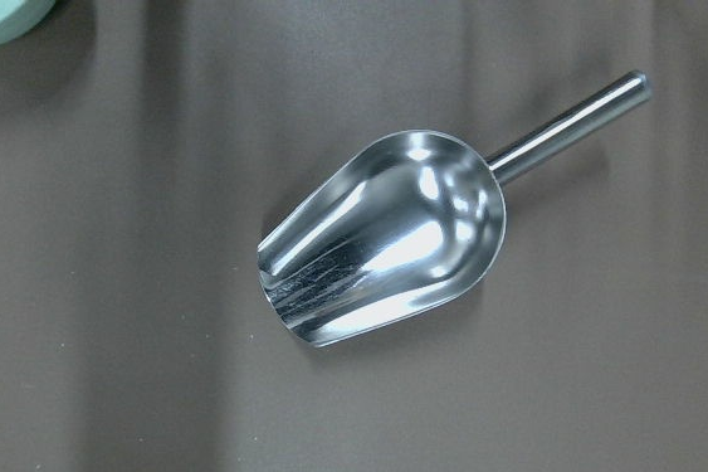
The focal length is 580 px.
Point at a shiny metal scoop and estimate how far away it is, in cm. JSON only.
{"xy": [400, 233], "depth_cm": 33.1}
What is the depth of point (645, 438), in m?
0.365
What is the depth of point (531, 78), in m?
0.359
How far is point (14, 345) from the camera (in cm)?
35.3
